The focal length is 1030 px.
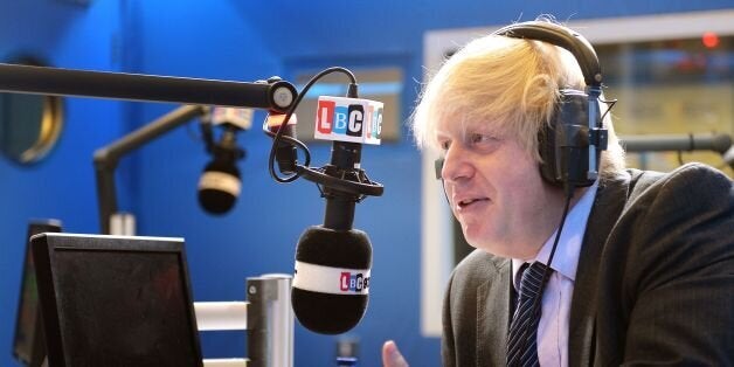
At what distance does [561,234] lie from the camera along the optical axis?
1.55 m

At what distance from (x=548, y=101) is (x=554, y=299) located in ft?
0.99

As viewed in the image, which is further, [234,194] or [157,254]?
[234,194]

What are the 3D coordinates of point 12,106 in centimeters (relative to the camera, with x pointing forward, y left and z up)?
(464, 159, 34)

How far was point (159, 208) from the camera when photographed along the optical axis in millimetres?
5324

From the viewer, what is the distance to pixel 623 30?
455cm

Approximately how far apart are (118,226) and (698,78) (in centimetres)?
281

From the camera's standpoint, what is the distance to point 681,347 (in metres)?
1.30

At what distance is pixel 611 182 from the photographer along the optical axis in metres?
1.59

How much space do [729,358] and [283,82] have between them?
0.66 metres

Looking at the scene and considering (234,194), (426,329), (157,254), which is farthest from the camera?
(426,329)

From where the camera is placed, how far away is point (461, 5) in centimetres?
481

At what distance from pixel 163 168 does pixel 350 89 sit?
13.7 feet

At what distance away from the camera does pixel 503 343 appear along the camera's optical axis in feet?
5.48

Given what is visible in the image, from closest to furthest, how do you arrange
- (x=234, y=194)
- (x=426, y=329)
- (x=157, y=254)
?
(x=157, y=254) → (x=234, y=194) → (x=426, y=329)

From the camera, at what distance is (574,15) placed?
15.2 ft

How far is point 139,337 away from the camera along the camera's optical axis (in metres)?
1.37

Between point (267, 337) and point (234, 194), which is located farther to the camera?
point (234, 194)

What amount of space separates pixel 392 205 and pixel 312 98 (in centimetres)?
64

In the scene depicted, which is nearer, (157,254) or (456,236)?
(157,254)

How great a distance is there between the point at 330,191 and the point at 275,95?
0.44 feet

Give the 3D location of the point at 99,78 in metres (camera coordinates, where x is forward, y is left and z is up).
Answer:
(1.18, 0.30, 0.12)

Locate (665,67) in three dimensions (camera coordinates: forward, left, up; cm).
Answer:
(458, -132, 52)
